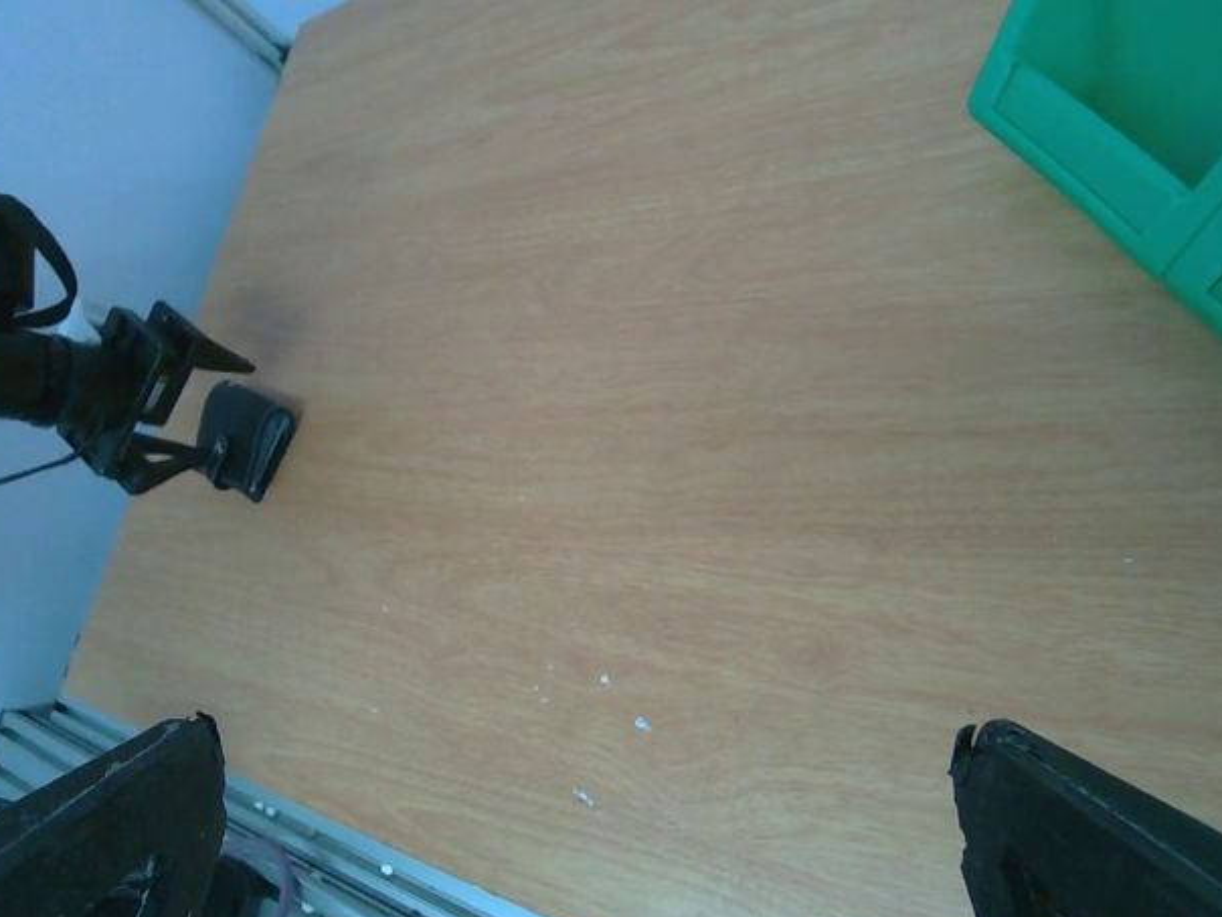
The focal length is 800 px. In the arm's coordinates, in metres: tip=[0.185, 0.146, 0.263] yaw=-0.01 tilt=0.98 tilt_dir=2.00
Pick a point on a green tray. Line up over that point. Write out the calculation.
Green tray: at (1109, 92)
Where the gripper would land: (955, 796)
Offset right in the image ≈ 0.107 m
Offset up in the image ≈ 0.272 m
Image right, in the arm's axes = (cos(yaw), sin(yaw)) = (cos(-0.01), sin(-0.01)) = (1.000, -0.010)
Image up, in the arm's axes = (-sin(yaw), cos(yaw)) = (0.010, 1.000)
Move = offset right × image right + offset up × image up = 0.107 × (1.000, -0.010) + 0.272 × (0.010, 1.000) = (0.110, 0.271) m
Goal = tip + move = (0.185, 0.146) + (0.110, 0.271) = (0.295, 0.417) m
Distance to move = √(0.110² + 0.271²) = 0.292 m
Lined up before moving (within 0.02 m)? 0.292 ≥ 0.02, so no
